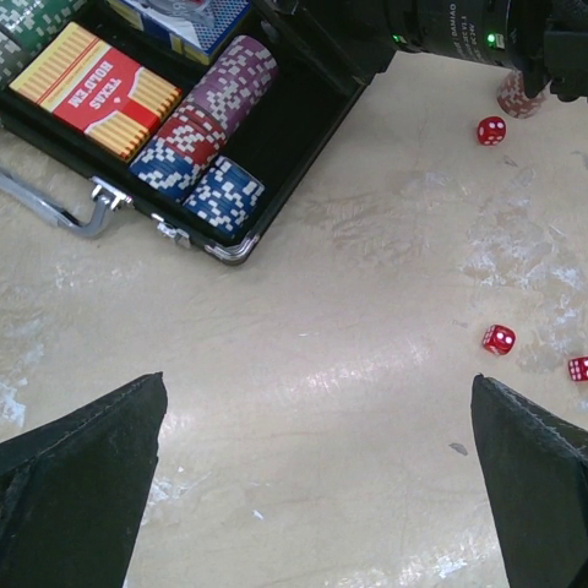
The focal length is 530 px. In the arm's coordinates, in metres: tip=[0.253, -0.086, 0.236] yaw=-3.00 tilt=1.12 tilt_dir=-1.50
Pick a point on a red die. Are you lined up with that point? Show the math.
Red die: pixel (499, 342)
Spot straight below the gripper: (283, 420)
Error right in the picture ≈ 0.154 m
Error up in the picture ≈ 0.056 m
Picture right, in the arm's axes = (cos(yaw), sin(yaw)) = (cos(-3.00), sin(-3.00)) = (-0.990, -0.141)
Picture up, in the arm's axes = (-sin(yaw), cos(yaw)) = (0.141, -0.990)
Move = error right · picture right + error up · picture up = 0.154 · (-0.990, -0.141) + 0.056 · (0.141, -0.990) = (-0.145, -0.077) m
Goal = tip + move = (0.253, -0.086) + (-0.145, -0.077) = (0.108, -0.163) m
Length of the move = √((-0.145)² + (-0.077)²) = 0.164 m
Lined up (within 0.02 m)? 0.164 ≥ 0.02, so no
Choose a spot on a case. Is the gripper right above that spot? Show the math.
Case: pixel (275, 146)
Spot straight below the gripper: (283, 420)
Error right in the picture ≈ -0.014 m
Error up in the picture ≈ 0.199 m
Picture right, in the arm's axes = (cos(yaw), sin(yaw)) = (cos(-3.00), sin(-3.00)) = (-0.990, -0.141)
Picture up, in the arm's axes = (-sin(yaw), cos(yaw)) = (0.141, -0.990)
Move = error right · picture right + error up · picture up = -0.014 · (-0.990, -0.141) + 0.199 · (0.141, -0.990) = (0.042, -0.195) m
Goal = tip + move = (0.253, -0.086) + (0.042, -0.195) = (0.295, -0.281) m
Length of the move = √(0.042² + (-0.195)²) = 0.199 m
Lined up (within 0.02 m)? 0.199 ≥ 0.02, so no
